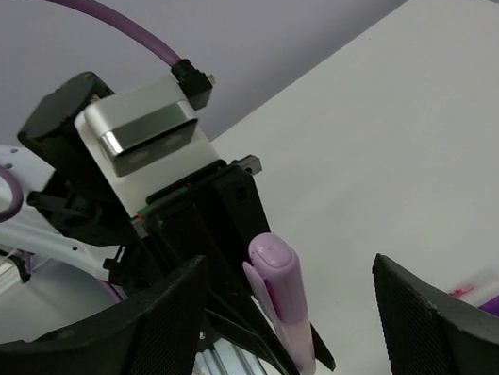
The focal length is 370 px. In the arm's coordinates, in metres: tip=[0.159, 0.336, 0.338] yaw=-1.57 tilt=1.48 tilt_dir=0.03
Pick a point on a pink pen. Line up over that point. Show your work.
Pink pen: pixel (274, 275)
Spot straight below the gripper: (289, 265)
Gap right in the picture ≈ -0.003 m
Gap up in the picture ≈ -0.008 m
Picture right, in the arm's axes = (cos(yaw), sin(yaw)) = (cos(-1.57), sin(-1.57)) = (0.001, -1.000)
Picture up, in the arm's axes = (-sin(yaw), cos(yaw)) = (1.000, 0.001)
Move = gap right × picture right + gap up × picture up = -0.003 × (0.001, -1.000) + (-0.008) × (1.000, 0.001) = (-0.008, 0.003) m
New position = tip + move = (0.159, 0.336) + (-0.008, 0.003) = (0.151, 0.339) m
Distance to move = √((-0.008)² + 0.003²) = 0.009 m
Lined up before moving (within 0.02 m)? 0.009 < 0.02, so yes
